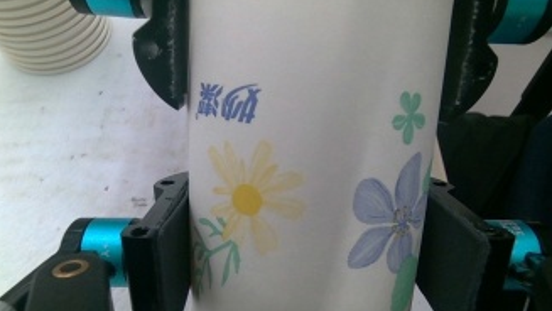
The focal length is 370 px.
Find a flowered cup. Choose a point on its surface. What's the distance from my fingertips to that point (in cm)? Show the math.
Where the fingertips would meet: at (298, 218), depth ≈ 11.4 cm
Flowered cup: at (318, 63), depth ≈ 5.6 cm
Forward = object depth − fingertip depth = 5.6 − 11.4 = -5.8 cm
Right of the fingertips ≈ -0.2 cm
Down from the fingertips ≈ -2.7 cm
Total distance = √(forward² + right² + down²) = √((-5.8)² + (-0.2)² + (-2.7)²) = 6.4 cm
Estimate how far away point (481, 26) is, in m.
0.078
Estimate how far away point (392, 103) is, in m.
0.060
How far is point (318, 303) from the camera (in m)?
0.067
